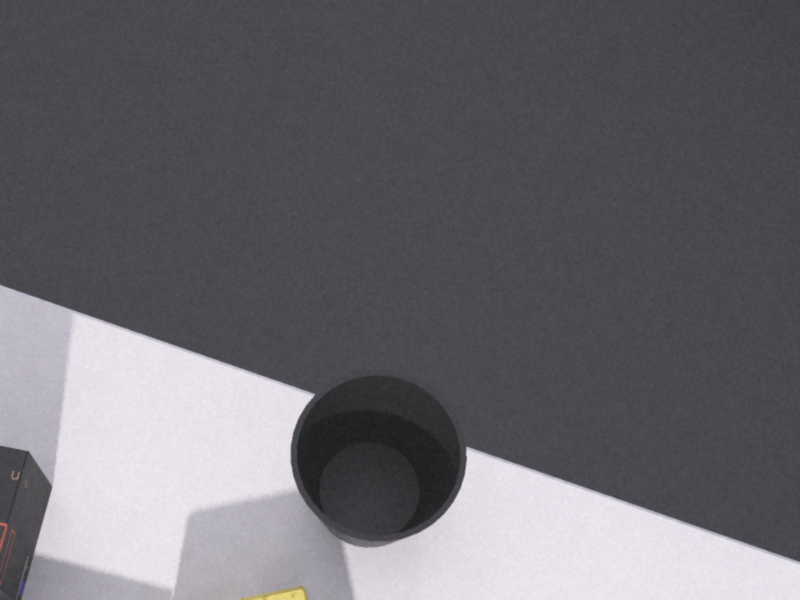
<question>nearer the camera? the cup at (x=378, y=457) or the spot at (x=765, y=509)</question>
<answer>cup at (x=378, y=457)</answer>
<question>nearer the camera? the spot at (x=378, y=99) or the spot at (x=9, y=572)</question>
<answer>spot at (x=9, y=572)</answer>
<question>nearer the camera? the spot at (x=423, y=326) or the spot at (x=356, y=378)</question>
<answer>spot at (x=356, y=378)</answer>
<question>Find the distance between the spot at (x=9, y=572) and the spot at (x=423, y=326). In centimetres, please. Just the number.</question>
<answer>87.8</answer>
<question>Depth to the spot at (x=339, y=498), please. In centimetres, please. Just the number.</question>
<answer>72.1</answer>
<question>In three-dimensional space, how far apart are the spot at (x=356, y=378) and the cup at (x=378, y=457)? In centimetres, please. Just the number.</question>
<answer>8.0</answer>
